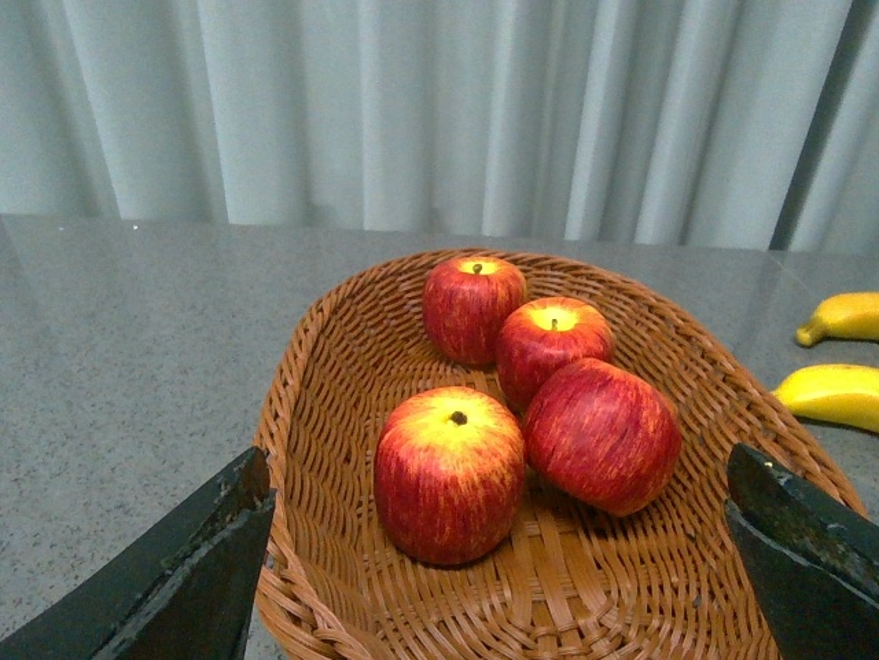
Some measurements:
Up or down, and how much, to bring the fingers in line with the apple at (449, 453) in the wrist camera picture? Down 83 mm.
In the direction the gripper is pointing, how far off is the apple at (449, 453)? About 89 mm.
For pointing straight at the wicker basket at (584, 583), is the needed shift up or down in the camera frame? Down.
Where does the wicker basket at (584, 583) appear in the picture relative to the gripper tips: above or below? Below.
